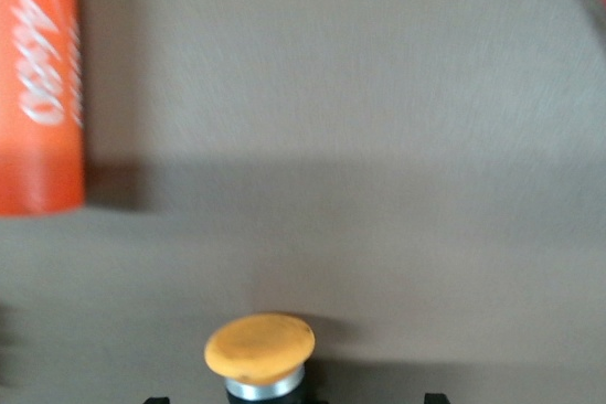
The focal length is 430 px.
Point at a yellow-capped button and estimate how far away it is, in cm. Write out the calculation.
Location: (258, 349)
Endpoints: (205, 349), (312, 349)
Span in pixels = 312 - 205 = 107 px
Real span: about 3.8 cm
Distance = focal length * real span / span in pixels = 430 * 3.8 / 107 = 15.3 cm
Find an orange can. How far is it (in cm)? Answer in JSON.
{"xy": [25, 51], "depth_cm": 12.7}
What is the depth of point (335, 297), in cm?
16.6
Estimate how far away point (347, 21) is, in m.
0.143
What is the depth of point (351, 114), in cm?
14.9
